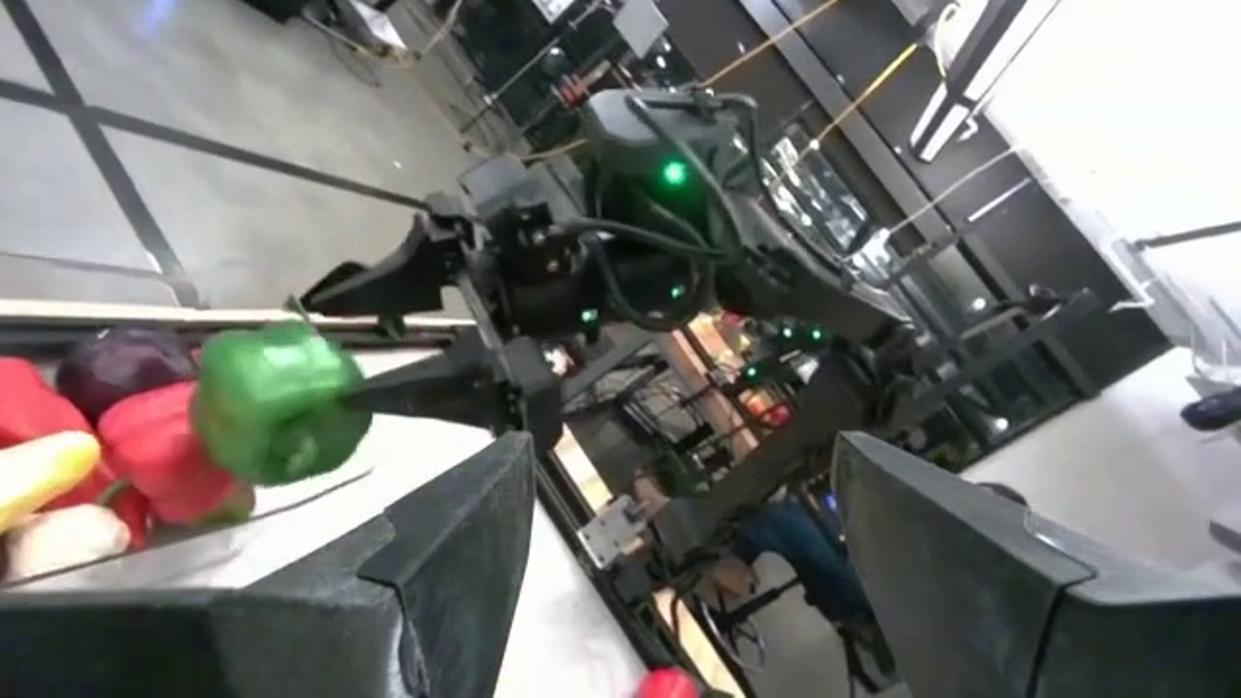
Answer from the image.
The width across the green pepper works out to 8 cm.
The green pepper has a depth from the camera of 29 cm.
